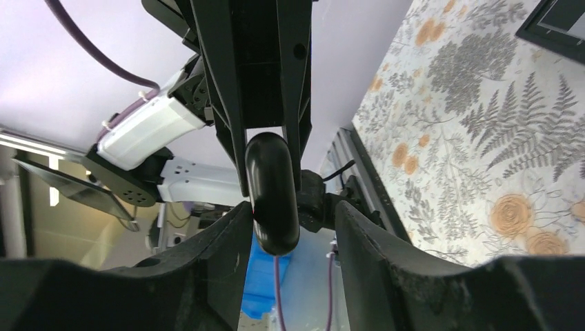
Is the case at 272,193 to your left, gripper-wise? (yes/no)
Yes

